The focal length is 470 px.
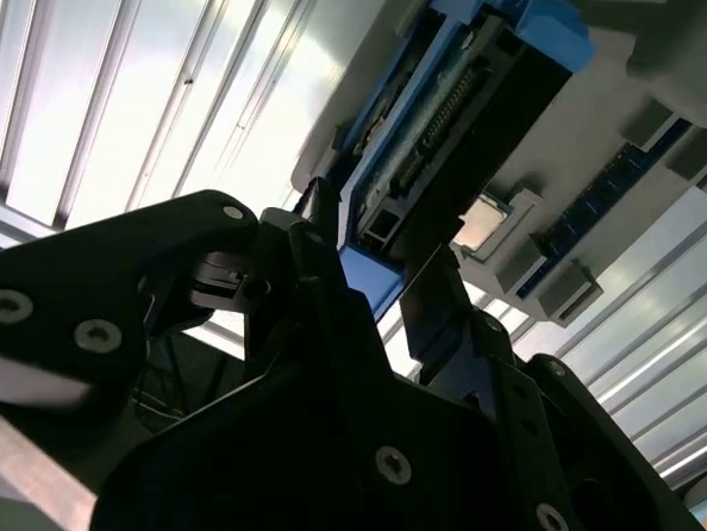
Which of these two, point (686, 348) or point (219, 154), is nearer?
point (219, 154)

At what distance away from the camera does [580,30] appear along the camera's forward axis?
101mm

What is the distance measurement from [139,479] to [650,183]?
1.011 feet

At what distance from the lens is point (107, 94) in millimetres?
269

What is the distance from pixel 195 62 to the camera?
259 mm

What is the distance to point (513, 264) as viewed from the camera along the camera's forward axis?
11.92 inches

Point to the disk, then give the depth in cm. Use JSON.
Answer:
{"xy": [442, 133], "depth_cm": 12.2}

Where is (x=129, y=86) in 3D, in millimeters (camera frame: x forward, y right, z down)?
(266, -129, -103)

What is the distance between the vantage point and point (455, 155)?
0.124 m

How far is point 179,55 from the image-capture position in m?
0.257

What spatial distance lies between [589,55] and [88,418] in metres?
0.117

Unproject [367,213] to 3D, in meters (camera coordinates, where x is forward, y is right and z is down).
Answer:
(0.136, 0.004, -0.015)

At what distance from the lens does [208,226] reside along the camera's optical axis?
0.100 metres

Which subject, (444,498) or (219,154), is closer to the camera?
(444,498)

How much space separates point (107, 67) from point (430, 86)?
0.690 ft

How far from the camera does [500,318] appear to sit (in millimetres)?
345

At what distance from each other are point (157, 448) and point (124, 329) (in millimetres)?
19

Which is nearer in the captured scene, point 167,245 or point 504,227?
point 167,245
